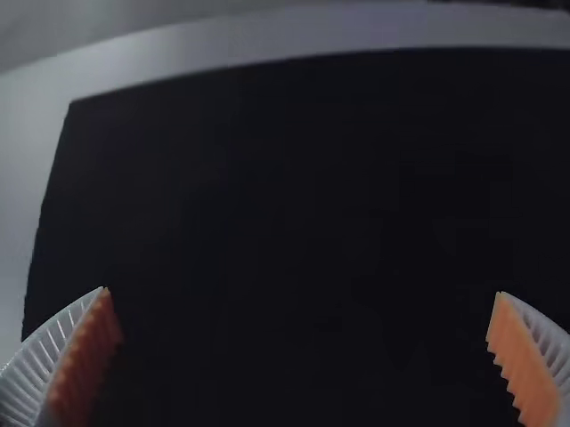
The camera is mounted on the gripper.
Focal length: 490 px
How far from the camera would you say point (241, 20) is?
About 84.7 cm

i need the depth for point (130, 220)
About 47.7 cm

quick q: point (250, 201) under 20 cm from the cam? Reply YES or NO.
NO

